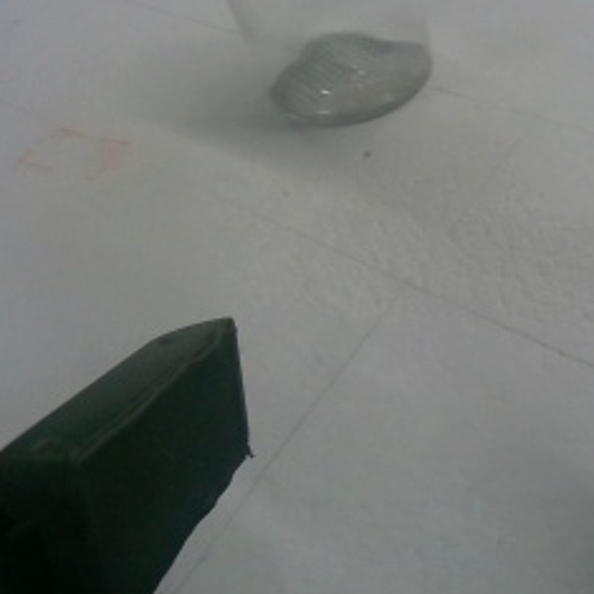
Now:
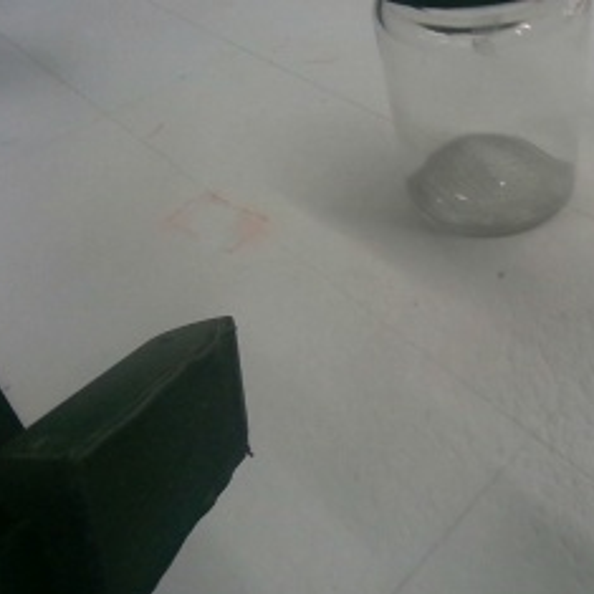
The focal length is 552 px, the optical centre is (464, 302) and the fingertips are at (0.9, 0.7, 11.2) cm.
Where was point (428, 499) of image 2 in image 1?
[314, 353]
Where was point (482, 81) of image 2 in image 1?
out of view
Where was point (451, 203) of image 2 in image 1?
[313, 98]
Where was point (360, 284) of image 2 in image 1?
[230, 185]
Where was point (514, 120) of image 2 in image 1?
[364, 16]
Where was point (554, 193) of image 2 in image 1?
[412, 75]
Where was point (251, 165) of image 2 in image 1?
[103, 96]
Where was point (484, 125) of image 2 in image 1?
[335, 24]
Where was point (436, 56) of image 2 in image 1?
out of view
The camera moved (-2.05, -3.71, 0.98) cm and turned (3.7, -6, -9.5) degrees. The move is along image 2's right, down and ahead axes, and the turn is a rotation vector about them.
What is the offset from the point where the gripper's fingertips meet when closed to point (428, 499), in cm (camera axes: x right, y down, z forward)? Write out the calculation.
Match in image 1: (314, 353)
Lens distortion: small
With the camera's turn undone = (314, 353) rotated by (-3.7, 6, 9.5) degrees = (364, 367)
Parallax in y = 367 - 499 = -132 px
Pixels from centre = 367 - 302 = 65 px
Depth = (focal length · move down - pixels from centre · move ahead) / parallax = (552 · (-3.71) - 65 · 0.98) / (-132) = (-2047.92 - 63.7) / (-132) = -2111.62 / (-132) = 16.0 cm
Right of the camera = (x - centre x) · depth / focal length = (428 - 464) · 16.0 / 552 = -1.0 cm
Down from the camera = (y - centre y) · depth / focal length = (499 - 302) · 16.0 / 552 = 5.7 cm
Offset = (right, down, depth) - fingertips = (-1.0, 5.7, 16.0) - (0.9, 0.7, 11.2) = (-1.9, 5.0, 4.8) cm
Would the fingertips close on that exact spot? no
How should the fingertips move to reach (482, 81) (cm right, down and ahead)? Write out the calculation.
Match in image 1: out of view, so can't triangulate
Estimated depth ≈ 18.2 cm
Right of the camera = (x - centre x) · depth / focal length = (482 - 464) · 18.2 / 552 = 0.6 cm
Down from the camera = (y - centre y) · depth / focal length = (81 - 302) · 18.2 / 552 = -7.3 cm
Offset = (right, down, depth) - fingertips = (0.6, -7.3, 18.2) - (0.9, 0.7, 11.2) = (-0.3, -8.0, 7.0) cm
Would the fingertips close on that exact spot? no
